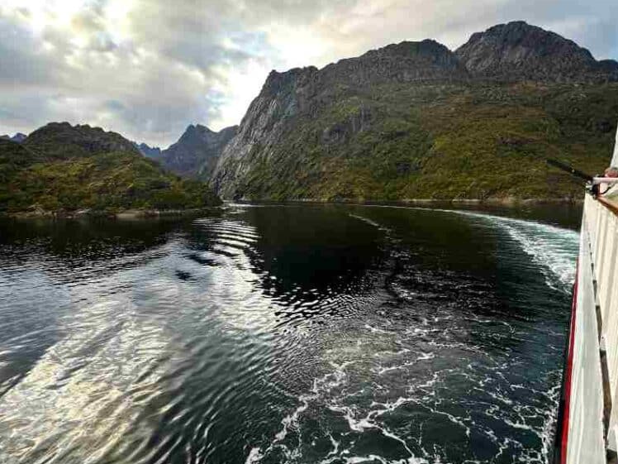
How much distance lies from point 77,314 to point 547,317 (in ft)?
97.8

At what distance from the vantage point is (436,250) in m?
44.2

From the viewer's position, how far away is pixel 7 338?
2307 cm

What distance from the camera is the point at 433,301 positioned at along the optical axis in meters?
26.4

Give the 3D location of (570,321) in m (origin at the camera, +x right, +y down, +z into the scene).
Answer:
(14.35, 4.90, 20.59)

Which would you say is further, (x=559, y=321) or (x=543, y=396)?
(x=559, y=321)

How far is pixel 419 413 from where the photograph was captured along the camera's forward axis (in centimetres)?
1443

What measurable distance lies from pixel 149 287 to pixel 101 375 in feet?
50.5

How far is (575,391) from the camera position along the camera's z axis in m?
8.48

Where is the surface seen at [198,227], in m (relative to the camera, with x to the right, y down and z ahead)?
(-21.86, -1.01, 79.01)

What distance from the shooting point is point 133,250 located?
53046 millimetres

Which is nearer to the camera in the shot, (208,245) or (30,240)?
(208,245)

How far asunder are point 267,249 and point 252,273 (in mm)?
12877

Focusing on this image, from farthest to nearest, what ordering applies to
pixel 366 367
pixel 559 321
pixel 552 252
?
pixel 552 252 → pixel 559 321 → pixel 366 367

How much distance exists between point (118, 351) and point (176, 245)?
120 feet

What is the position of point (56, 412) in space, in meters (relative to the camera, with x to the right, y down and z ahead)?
(-9.64, 6.91, 15.64)

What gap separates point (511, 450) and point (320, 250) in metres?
36.0

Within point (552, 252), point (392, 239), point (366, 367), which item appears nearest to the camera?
point (366, 367)

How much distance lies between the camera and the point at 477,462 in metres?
12.1

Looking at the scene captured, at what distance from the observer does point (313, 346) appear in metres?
20.5

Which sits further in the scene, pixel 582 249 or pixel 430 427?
pixel 582 249

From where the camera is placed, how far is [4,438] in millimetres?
14259

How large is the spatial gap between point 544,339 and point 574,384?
12284 millimetres
